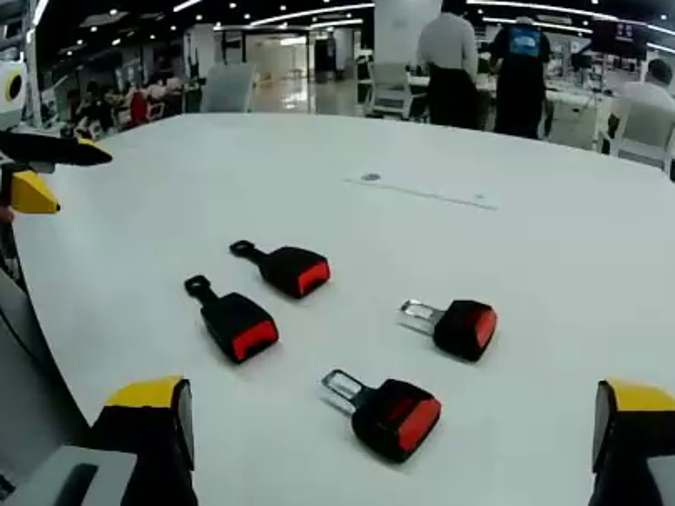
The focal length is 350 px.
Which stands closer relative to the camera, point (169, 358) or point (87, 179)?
point (169, 358)

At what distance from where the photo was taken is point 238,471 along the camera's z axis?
8.35 inches

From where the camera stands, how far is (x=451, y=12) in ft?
7.39

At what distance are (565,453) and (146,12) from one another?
8126 millimetres

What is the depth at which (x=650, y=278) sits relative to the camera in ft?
1.15

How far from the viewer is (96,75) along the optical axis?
4878 mm

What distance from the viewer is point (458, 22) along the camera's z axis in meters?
2.13

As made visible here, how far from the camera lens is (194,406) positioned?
0.26 meters

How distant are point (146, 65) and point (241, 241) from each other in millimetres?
7306

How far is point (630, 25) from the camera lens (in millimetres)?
3165

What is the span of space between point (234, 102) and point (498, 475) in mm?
1964

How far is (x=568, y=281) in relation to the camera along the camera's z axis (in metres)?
0.38

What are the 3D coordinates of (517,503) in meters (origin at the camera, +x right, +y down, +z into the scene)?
(0.112, 0.170, 0.168)

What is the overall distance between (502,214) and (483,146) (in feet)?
1.84

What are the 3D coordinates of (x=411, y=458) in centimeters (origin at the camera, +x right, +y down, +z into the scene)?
(4.8, 14.7, 21.6)

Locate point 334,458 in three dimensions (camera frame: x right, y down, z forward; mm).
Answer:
(-6, 146, 222)

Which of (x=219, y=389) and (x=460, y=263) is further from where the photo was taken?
(x=460, y=263)

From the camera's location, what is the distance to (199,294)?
0.39 metres

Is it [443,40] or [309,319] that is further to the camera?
[443,40]

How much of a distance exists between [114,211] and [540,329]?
32.06 inches

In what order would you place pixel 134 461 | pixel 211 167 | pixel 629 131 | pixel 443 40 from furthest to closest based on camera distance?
1. pixel 443 40
2. pixel 629 131
3. pixel 211 167
4. pixel 134 461

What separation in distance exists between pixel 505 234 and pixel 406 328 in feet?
0.87

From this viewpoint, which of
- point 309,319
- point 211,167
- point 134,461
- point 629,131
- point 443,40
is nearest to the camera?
point 134,461
